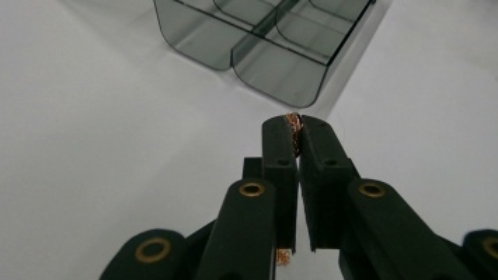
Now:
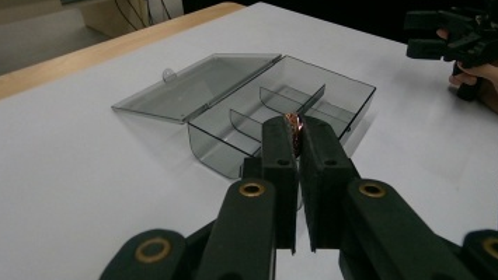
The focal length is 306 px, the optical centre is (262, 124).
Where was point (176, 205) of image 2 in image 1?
[147, 105]
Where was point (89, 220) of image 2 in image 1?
[24, 129]
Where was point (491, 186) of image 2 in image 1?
out of view
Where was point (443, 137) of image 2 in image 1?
[476, 21]
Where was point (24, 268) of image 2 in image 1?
out of view
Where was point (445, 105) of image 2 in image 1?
out of view
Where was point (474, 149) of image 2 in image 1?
out of view
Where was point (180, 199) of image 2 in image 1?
[152, 98]
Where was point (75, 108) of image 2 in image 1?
out of view
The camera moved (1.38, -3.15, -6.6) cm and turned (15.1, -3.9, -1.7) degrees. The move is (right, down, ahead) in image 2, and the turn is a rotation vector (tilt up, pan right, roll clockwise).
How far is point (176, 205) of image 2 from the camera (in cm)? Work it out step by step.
In image 1: (147, 105)
Lens distortion: small
With the camera's turn undone = (147, 105) rotated by (-15.1, 3.9, 1.7) degrees = (168, 183)
Parallax in y = 183 - 205 = -22 px
Pixels from centre = 183 - 124 = 59 px
Depth = (focal length * move down - pixels from centre * move ahead) / parallax = (306 * (-3.15) - 59 * (-6.6)) / (-22) = (-963.9 - (-389.4)) / (-22) = -574.5 / (-22) = 26.1 cm
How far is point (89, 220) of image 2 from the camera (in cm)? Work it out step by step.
In image 1: (24, 129)
Lens distortion: small
With the camera's turn undone = (24, 129) rotated by (-15.1, 3.9, 1.7) degrees = (47, 203)
Parallax in x = 47 - 89 = -42 px
Pixels from centre = 47 - 262 = -215 px
Depth = (focal length * move right - pixels from centre * move ahead) / parallax = (306 * 1.38 - (-215) * (-6.6)) / (-42) = (422.28 - 1419) / (-42) = -996.72 / (-42) = 23.7 cm
